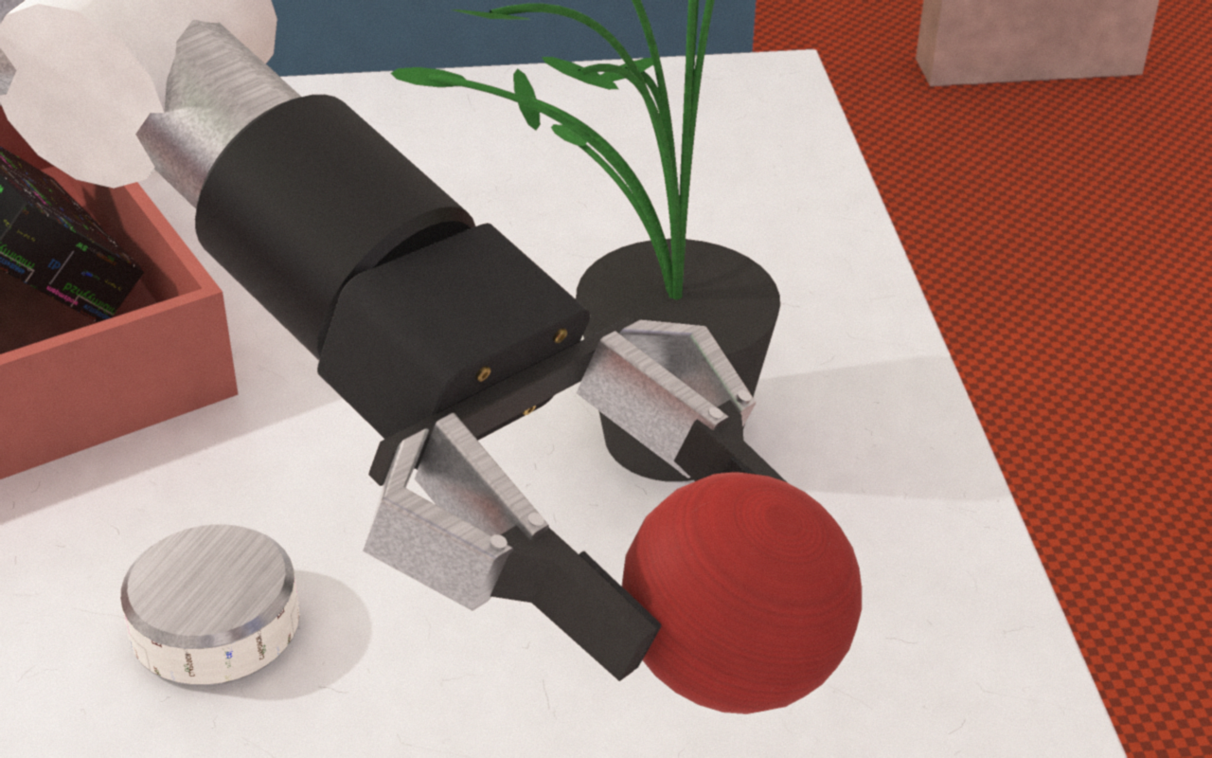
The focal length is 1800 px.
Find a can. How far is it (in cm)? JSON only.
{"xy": [210, 604], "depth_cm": 87.6}
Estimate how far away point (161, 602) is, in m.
0.877
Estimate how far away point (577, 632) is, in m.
0.490
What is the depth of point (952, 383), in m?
1.071
